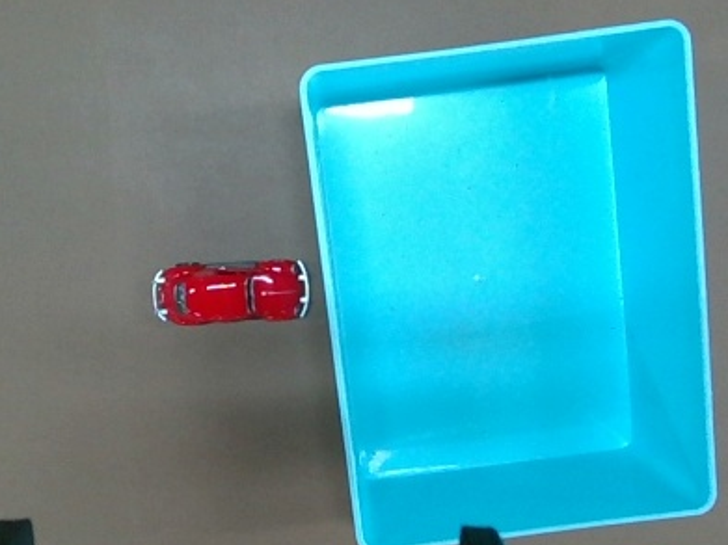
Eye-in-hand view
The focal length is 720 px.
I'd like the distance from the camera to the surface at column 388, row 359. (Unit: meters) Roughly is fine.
0.57 m
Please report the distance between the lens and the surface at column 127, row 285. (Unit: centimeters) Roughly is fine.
54 cm
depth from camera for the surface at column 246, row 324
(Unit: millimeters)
554 mm
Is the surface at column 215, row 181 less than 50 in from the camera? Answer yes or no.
yes
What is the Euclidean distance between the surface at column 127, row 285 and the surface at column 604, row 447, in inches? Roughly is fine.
16 in
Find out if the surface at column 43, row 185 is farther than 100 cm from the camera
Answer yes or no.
no
